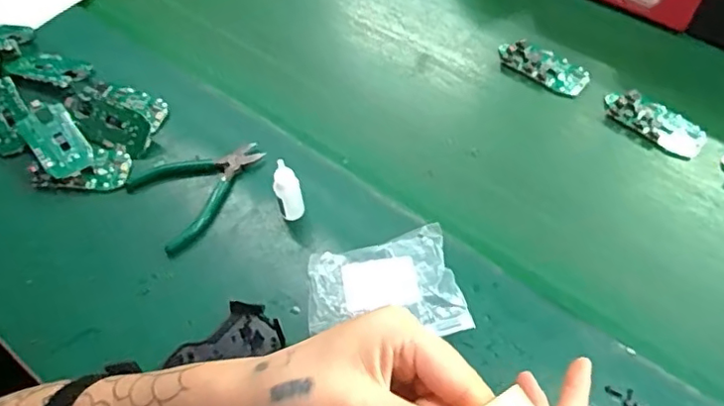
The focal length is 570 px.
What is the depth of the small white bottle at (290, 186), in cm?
48.7
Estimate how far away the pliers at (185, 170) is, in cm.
52.9
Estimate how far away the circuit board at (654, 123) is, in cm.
56.6
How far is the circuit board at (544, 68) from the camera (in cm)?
61.1
